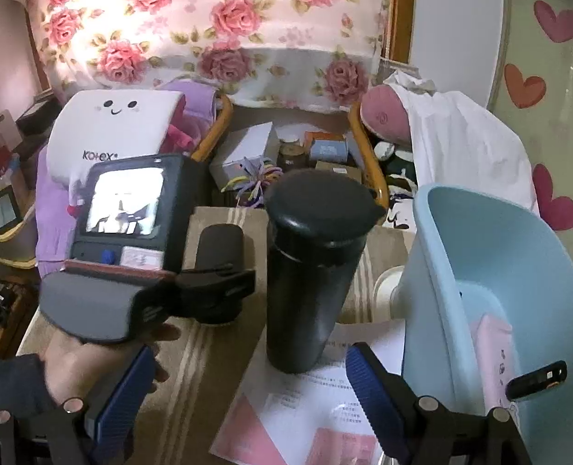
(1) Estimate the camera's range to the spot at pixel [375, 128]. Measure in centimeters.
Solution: I'd estimate 69.1 cm.
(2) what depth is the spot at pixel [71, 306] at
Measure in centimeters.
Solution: Estimated at 12.0 cm.
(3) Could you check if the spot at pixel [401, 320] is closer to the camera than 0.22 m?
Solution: Nope
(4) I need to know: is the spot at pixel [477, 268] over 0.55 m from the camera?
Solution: Nope
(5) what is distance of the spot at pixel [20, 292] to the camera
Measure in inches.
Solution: Close to 21.7 in.
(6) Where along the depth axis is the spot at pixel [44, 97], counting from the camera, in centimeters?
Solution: Roughly 80.1 cm.
